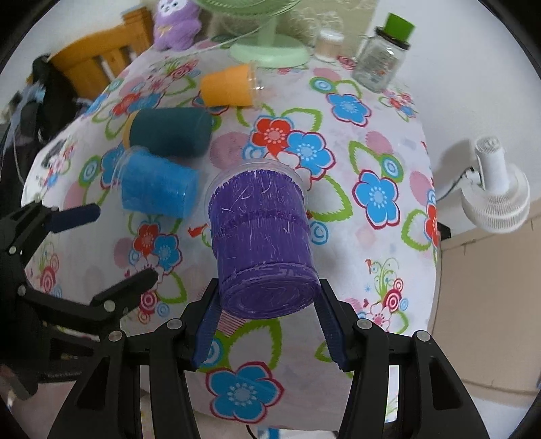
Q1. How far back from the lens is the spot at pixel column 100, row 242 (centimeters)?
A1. 20.8

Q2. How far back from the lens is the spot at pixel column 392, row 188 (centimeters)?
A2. 25.8

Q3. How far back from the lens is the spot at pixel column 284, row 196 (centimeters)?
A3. 11.7

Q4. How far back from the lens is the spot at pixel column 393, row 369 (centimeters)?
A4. 19.5

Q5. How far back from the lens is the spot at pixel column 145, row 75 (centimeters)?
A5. 29.6

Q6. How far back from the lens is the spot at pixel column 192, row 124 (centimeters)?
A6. 20.2

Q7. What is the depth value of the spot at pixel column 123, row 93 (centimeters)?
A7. 28.0

